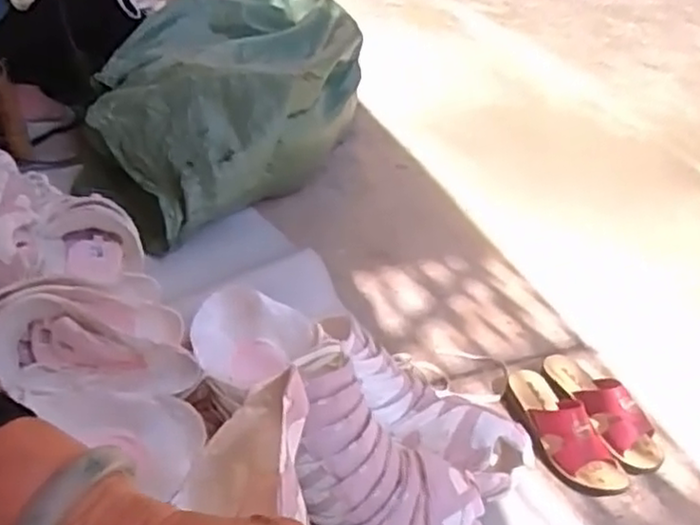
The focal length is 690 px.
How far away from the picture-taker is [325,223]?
4.684ft

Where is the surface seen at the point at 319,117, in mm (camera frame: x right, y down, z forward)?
(-63, -296, 1426)

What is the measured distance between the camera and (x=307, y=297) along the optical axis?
1187 millimetres

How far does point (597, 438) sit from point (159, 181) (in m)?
0.85

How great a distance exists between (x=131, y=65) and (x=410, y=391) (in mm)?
870

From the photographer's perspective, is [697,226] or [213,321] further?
[697,226]

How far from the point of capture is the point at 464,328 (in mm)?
1216

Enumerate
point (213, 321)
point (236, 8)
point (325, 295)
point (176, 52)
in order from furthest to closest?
1. point (236, 8)
2. point (176, 52)
3. point (325, 295)
4. point (213, 321)

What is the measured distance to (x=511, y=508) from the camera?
90.9cm

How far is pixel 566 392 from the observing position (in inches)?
41.89

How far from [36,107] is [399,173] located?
0.82 meters

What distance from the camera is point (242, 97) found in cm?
128.5

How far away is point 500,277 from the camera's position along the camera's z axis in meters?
1.32

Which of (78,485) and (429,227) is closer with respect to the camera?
(78,485)

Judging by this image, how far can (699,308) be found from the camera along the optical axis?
5.040 feet

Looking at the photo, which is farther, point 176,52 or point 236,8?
point 236,8

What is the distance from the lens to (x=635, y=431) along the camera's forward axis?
1.00 m

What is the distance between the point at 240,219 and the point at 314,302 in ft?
1.06

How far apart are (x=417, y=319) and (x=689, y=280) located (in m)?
0.73

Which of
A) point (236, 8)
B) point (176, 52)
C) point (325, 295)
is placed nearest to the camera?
point (325, 295)

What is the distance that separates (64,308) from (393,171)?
0.98 meters

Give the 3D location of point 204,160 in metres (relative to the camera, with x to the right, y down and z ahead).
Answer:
(-0.256, -0.179, 1.226)

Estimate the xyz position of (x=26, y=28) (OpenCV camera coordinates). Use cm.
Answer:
(-60.2, -43.4, 129.8)
